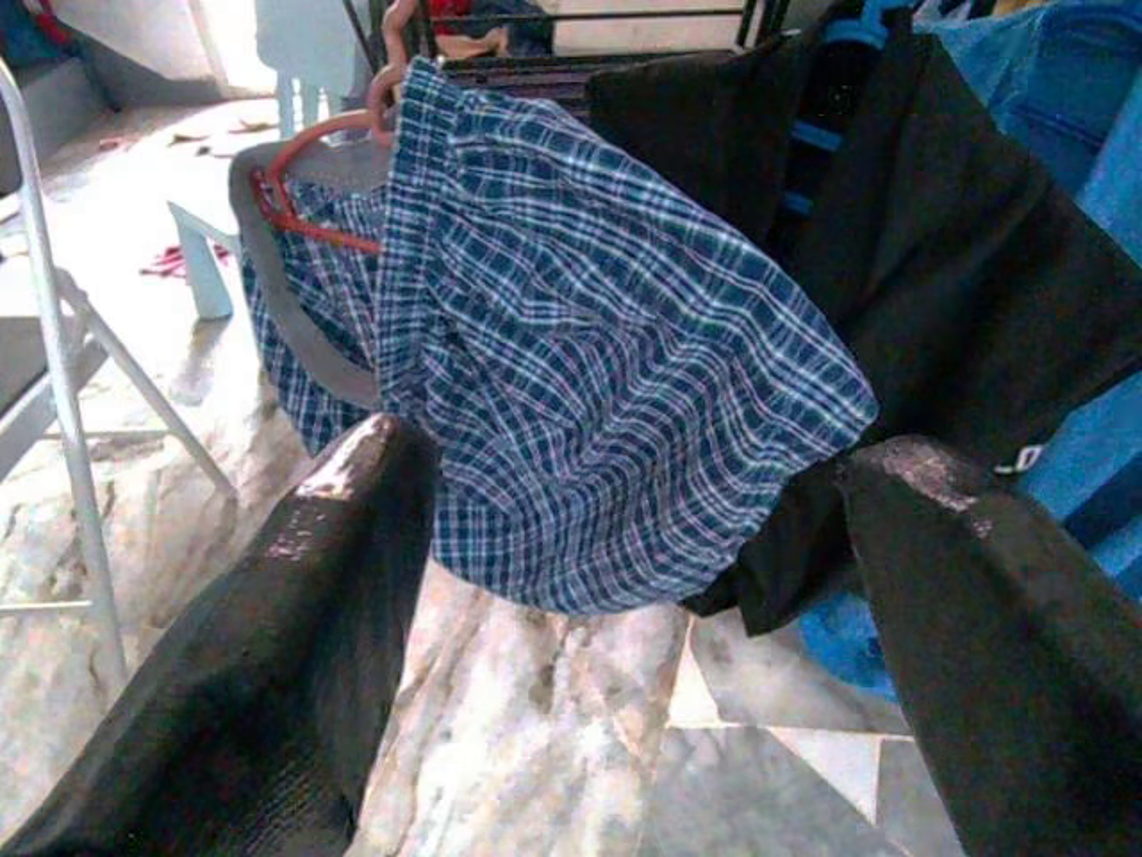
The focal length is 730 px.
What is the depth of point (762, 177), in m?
0.408
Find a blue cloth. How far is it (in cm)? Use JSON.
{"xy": [1053, 70], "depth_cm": 38.7}
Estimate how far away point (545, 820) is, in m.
0.810
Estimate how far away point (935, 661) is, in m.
0.080
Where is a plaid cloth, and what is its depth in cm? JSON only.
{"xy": [620, 375], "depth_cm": 38.5}
